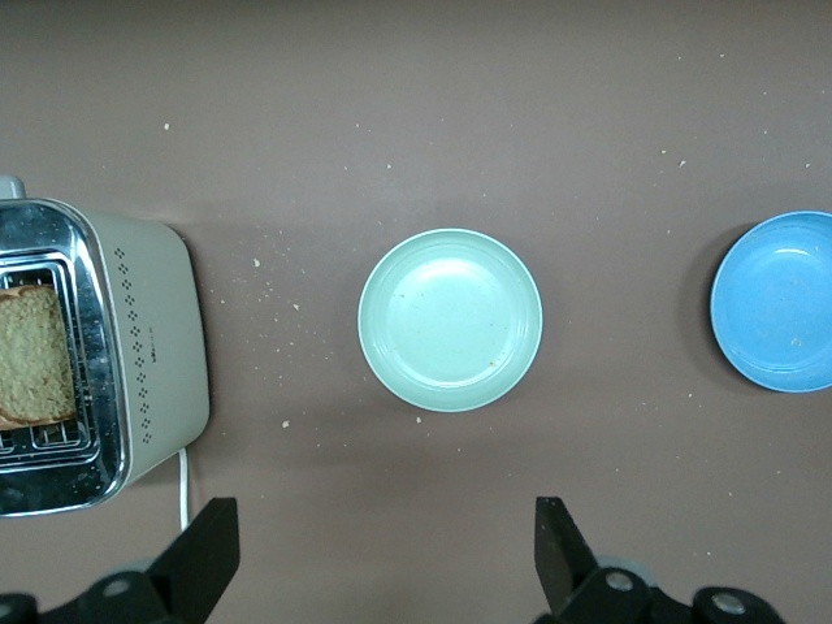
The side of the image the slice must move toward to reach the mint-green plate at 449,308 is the right.
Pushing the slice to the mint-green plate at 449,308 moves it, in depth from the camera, farther
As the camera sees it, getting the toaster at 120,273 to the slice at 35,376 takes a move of 1.8 inches to the left, 3.2 inches down and 1.3 inches back.
